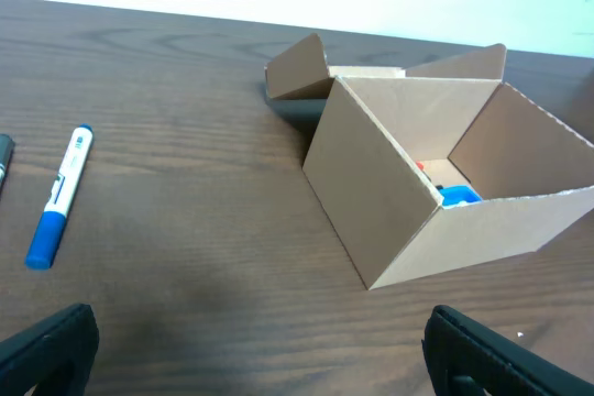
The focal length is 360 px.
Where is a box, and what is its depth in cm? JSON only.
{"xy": [459, 124], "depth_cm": 37.1}
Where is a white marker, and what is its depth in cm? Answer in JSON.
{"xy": [53, 219], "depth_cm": 24.2}
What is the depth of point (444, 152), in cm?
39.9
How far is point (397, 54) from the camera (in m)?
0.605
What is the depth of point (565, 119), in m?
0.554
